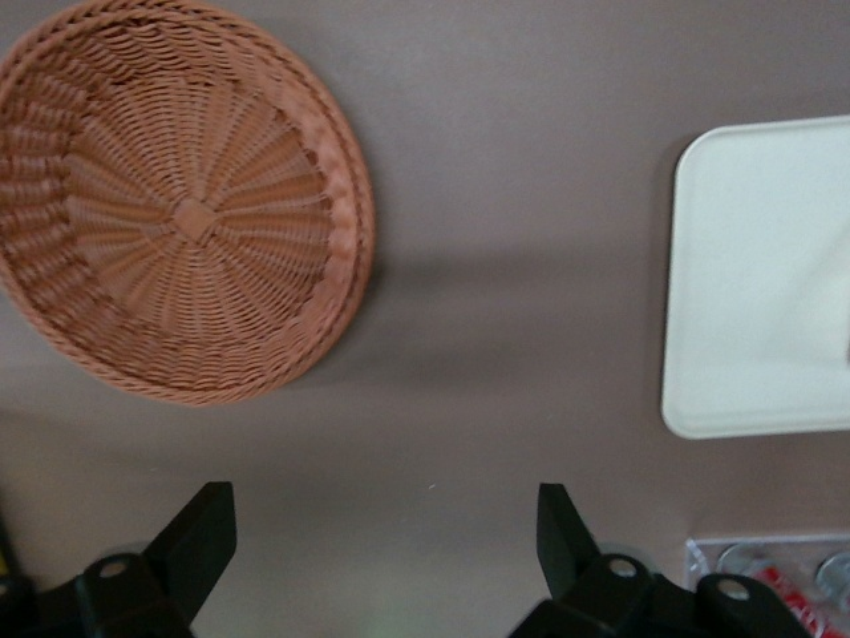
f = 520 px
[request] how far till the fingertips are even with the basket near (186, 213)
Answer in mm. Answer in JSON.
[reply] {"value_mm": 269}
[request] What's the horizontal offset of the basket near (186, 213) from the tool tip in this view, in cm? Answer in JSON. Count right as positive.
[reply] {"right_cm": -18.0}
